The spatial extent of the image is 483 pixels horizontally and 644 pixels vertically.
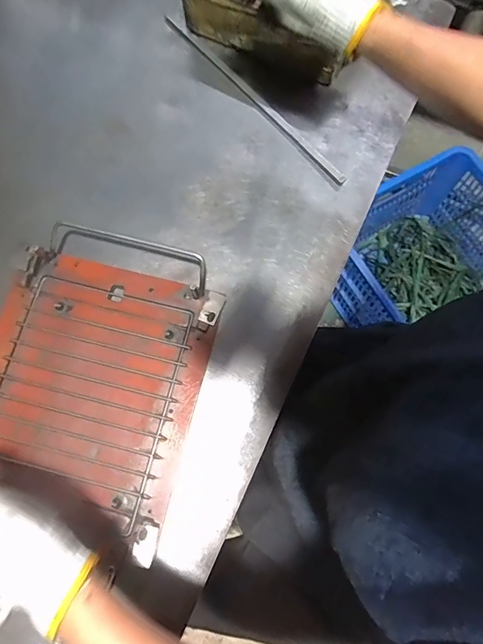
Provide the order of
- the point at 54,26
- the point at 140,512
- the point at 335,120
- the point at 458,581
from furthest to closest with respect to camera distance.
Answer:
the point at 54,26
the point at 335,120
the point at 140,512
the point at 458,581

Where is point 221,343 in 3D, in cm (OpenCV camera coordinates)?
(-2.4, 2.5, 48.7)

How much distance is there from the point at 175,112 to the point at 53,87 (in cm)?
17.8

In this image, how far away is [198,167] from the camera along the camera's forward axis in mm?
534

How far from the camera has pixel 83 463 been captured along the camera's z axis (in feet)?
1.438

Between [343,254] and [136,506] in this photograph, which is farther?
[343,254]

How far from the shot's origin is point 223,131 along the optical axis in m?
0.551

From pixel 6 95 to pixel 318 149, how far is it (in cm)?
42.9

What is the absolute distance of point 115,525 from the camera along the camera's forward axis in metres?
0.427

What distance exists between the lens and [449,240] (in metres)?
1.196

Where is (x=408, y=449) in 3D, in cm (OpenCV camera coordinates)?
(11.3, 8.6, 28.2)

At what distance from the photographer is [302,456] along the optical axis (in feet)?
1.672

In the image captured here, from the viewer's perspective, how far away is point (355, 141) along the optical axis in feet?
1.794

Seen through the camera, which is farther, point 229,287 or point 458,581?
point 229,287

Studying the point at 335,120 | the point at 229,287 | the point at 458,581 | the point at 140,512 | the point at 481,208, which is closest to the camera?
the point at 458,581

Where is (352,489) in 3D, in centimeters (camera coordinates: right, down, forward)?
(8.3, 12.5, 31.2)

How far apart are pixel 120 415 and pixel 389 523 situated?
0.292m

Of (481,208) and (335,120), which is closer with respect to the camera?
(335,120)

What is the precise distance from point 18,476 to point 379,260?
1072 millimetres

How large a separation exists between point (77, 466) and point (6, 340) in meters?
0.163

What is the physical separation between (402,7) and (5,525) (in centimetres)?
78.3

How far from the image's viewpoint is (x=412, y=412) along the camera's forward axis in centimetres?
30.1

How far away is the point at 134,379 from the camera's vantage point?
461mm
